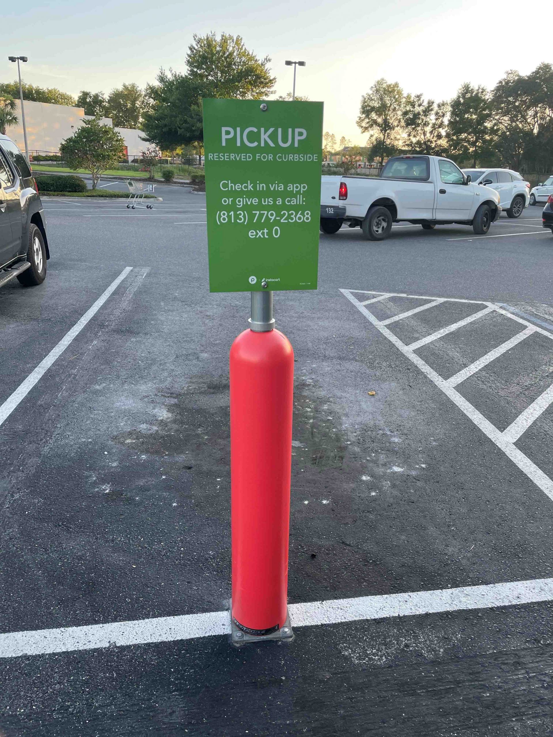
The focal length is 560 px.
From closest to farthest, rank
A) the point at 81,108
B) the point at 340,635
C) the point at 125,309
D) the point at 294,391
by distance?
the point at 340,635 → the point at 294,391 → the point at 125,309 → the point at 81,108

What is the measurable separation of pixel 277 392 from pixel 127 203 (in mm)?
23500

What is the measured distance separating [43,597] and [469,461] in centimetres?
283

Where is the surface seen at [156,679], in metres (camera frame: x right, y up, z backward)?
(-0.48, -1.25, -2.27)

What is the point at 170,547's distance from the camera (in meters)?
3.03

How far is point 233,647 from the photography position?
2.44 meters

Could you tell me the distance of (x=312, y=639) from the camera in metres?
2.48

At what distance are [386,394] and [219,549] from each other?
253cm

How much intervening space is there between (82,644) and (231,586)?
71 centimetres

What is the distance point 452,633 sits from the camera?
2.53m

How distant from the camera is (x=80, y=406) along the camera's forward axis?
4.62 meters

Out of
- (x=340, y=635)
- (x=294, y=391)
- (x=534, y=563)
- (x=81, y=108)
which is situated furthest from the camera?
(x=81, y=108)

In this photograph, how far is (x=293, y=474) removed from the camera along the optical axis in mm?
3760

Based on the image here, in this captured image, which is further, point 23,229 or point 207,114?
point 23,229

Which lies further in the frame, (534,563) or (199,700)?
(534,563)

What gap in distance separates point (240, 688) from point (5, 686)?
922 mm

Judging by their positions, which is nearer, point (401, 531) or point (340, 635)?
point (340, 635)

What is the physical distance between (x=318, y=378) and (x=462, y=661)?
321 cm

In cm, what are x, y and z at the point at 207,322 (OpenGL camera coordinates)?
(-86, 57, -700)

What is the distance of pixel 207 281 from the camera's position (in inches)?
369

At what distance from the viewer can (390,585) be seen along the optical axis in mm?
2803

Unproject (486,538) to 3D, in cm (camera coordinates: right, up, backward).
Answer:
(118, -96, -318)

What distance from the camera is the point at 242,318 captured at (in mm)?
7227
